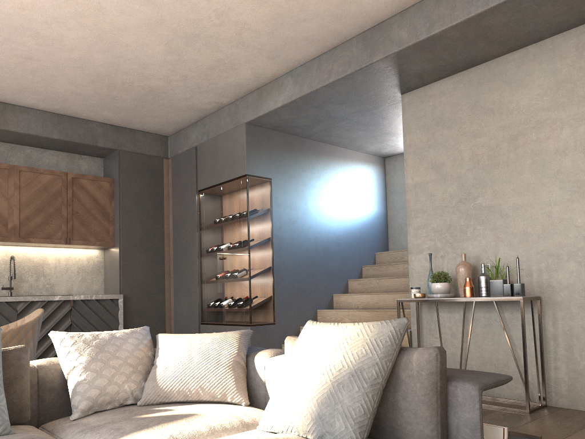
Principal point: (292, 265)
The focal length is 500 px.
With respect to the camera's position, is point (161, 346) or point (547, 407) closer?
point (161, 346)

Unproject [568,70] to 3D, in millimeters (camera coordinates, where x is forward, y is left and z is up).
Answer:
(3696, -2019, 1433)

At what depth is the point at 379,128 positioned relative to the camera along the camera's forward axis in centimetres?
576

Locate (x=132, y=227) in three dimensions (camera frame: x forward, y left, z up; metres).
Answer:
(6.31, 2.00, 0.48)

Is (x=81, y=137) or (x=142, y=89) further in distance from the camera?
(x=81, y=137)

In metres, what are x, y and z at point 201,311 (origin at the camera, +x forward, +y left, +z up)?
(6.08, 1.10, -0.55)

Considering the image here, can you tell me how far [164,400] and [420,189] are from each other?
3.19m

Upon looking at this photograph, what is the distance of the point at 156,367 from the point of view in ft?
7.99

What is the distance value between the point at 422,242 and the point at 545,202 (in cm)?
111

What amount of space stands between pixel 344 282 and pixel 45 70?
394 centimetres

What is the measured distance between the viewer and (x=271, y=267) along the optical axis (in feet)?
18.2

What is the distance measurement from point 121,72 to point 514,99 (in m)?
3.54

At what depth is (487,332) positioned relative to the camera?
4.13 meters

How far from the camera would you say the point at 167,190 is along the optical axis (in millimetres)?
6663

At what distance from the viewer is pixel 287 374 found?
1.91 metres

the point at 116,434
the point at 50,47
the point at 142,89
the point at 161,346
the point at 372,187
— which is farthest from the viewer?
the point at 372,187

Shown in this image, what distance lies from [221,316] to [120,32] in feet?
9.95

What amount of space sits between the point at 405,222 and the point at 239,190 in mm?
2451

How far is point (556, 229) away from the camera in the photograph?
374 cm

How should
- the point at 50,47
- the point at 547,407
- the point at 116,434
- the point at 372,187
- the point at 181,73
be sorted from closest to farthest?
1. the point at 116,434
2. the point at 547,407
3. the point at 50,47
4. the point at 181,73
5. the point at 372,187

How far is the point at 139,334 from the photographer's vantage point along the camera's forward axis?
2620mm

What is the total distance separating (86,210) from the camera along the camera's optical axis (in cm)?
611

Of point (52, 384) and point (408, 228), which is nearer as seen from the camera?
point (52, 384)
